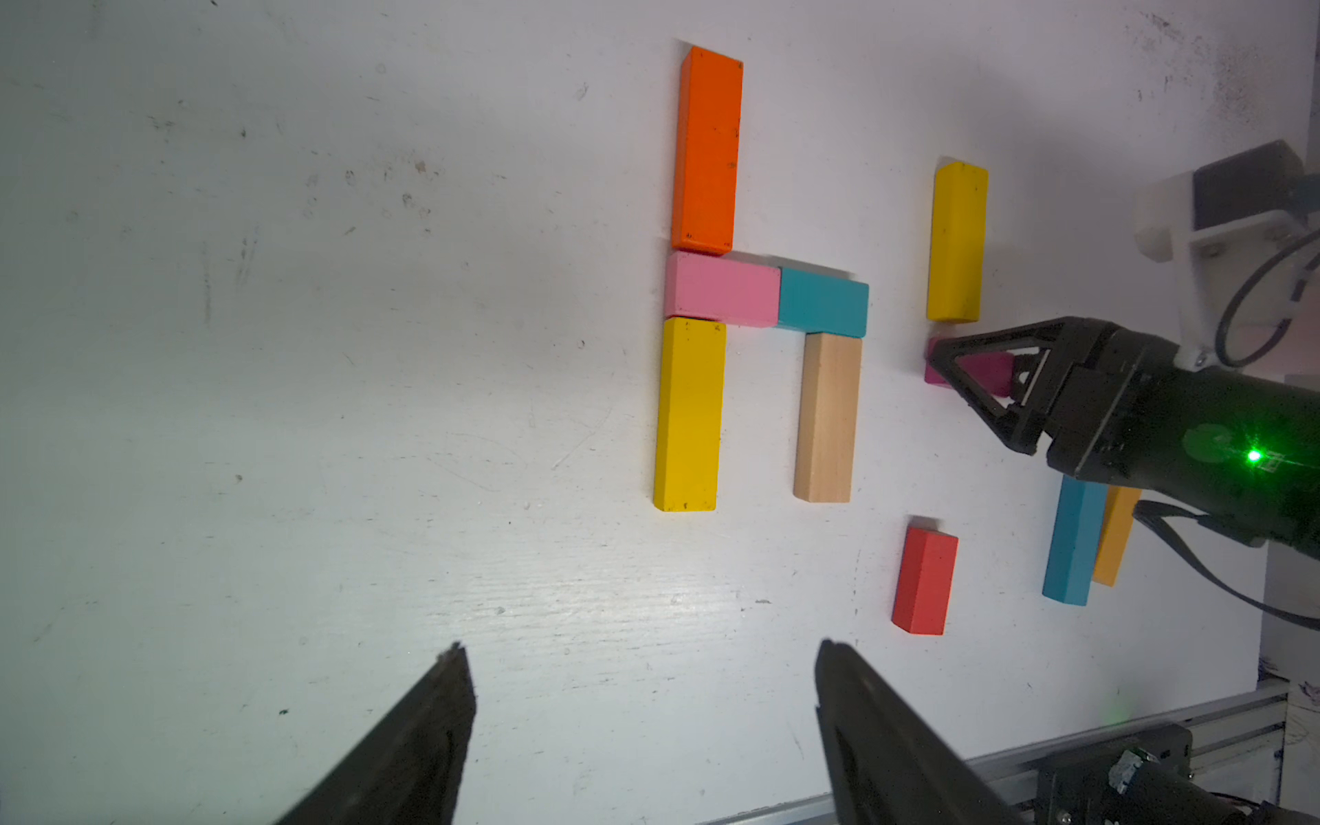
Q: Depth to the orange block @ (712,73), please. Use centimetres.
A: 22.4
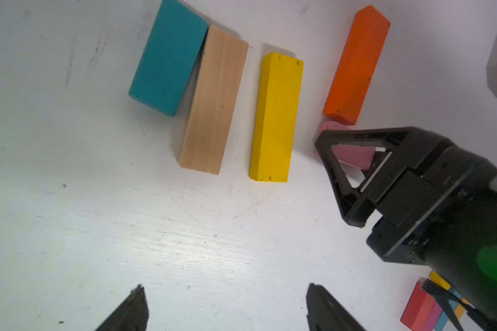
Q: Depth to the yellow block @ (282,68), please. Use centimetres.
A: 15.8
